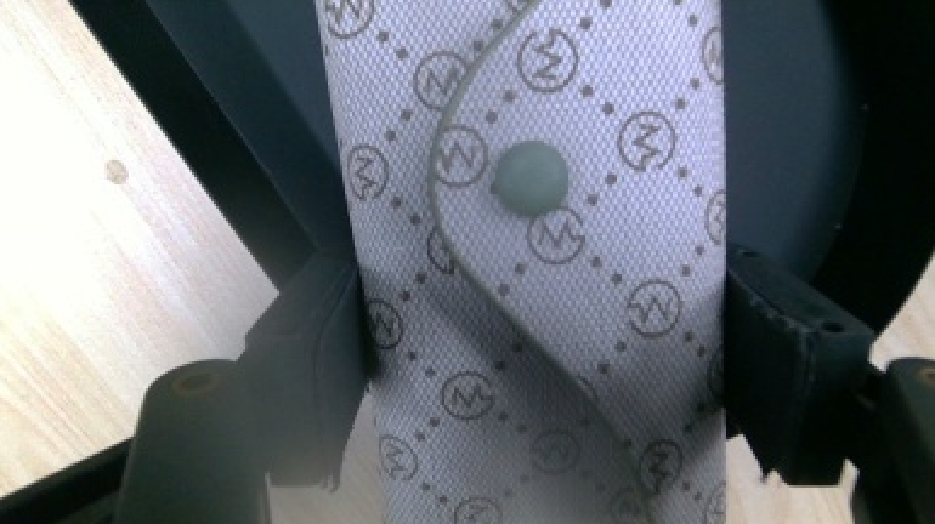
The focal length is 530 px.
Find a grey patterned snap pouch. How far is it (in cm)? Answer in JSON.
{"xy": [520, 195], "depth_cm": 6.4}
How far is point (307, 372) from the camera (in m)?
0.06
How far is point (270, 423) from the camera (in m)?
0.06
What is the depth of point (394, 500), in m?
0.08
